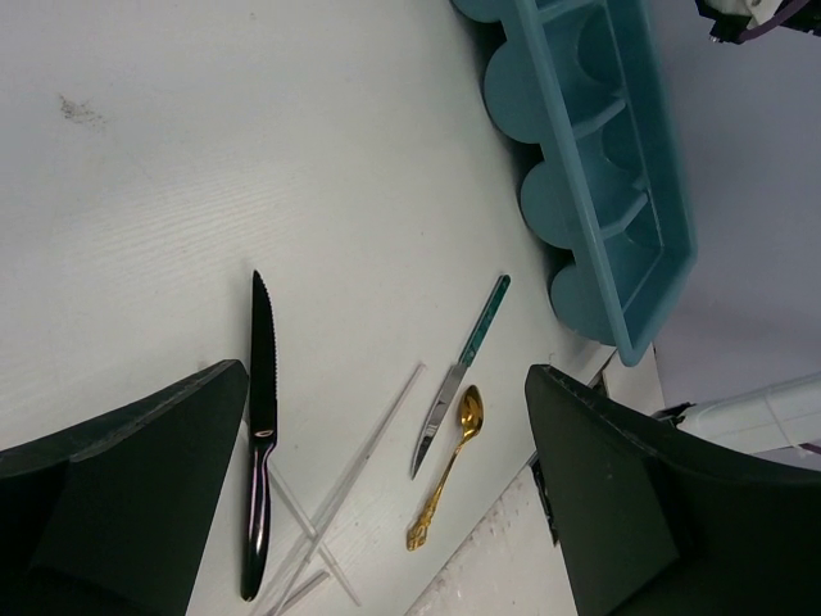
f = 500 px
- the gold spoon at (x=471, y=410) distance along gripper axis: 16 cm
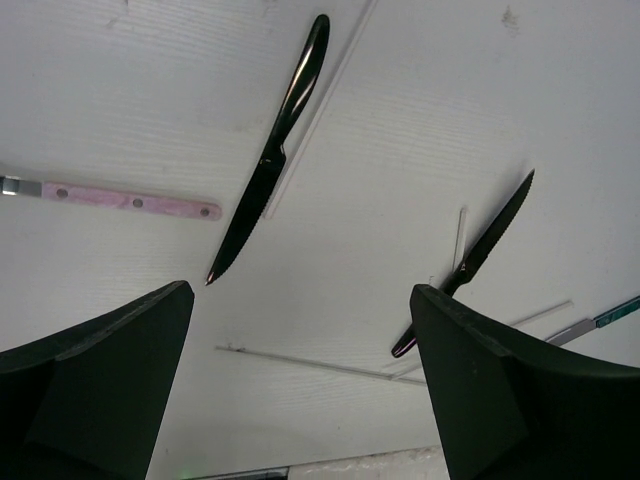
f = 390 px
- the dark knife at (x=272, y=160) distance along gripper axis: 15 cm
